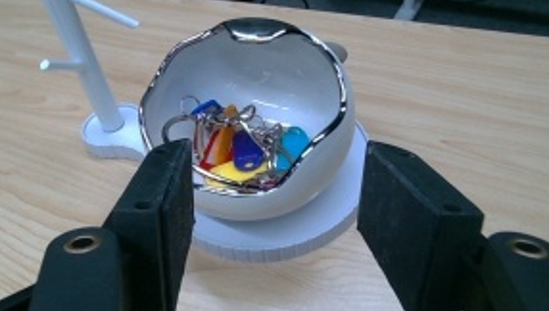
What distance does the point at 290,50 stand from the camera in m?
0.28

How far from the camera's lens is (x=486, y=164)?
1.053ft

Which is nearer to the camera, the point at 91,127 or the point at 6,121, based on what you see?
the point at 91,127

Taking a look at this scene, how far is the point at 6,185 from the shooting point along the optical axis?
347 mm

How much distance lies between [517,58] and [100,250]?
0.43 m

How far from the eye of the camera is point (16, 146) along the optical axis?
0.38 m

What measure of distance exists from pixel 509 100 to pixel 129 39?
0.41m

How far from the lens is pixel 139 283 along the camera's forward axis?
75 mm

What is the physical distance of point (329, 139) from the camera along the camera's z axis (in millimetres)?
230

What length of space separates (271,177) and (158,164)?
0.620 ft

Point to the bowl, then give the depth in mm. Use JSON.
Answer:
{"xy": [250, 73], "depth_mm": 309}

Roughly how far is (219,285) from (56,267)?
22.0cm

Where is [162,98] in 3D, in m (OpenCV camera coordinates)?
(-0.076, -0.038, 0.277)

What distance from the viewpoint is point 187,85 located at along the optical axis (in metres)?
0.29

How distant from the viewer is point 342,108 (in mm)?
238

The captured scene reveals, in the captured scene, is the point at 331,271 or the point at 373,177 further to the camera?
the point at 331,271

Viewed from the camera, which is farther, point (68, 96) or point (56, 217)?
point (68, 96)

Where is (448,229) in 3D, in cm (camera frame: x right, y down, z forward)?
(3.0, 1.3, 7.4)
